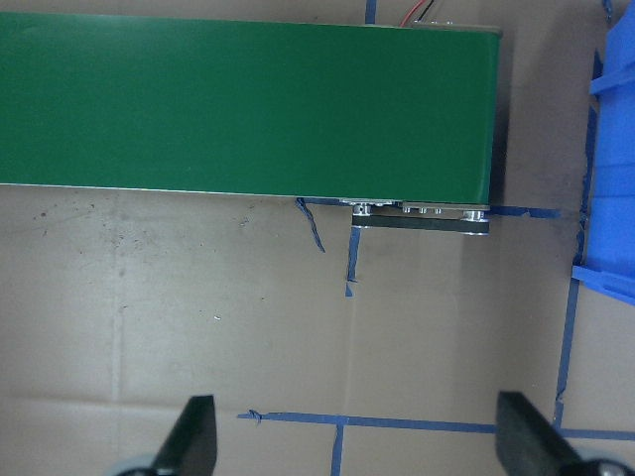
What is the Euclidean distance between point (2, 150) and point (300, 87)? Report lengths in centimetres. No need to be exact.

Approximately 27 cm.

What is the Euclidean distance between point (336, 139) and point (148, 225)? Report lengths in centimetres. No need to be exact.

Approximately 22 cm.

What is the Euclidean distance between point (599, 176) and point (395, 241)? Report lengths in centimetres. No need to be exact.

Approximately 22 cm.

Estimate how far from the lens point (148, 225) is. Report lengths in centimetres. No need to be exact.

The camera is 49 cm from point (148, 225).

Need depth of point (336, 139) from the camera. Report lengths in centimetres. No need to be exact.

About 41 cm from the camera.

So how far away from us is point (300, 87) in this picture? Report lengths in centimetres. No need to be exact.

Estimated at 40 cm.

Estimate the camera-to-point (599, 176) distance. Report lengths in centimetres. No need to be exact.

47 cm.

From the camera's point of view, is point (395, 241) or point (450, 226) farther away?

It's point (395, 241).

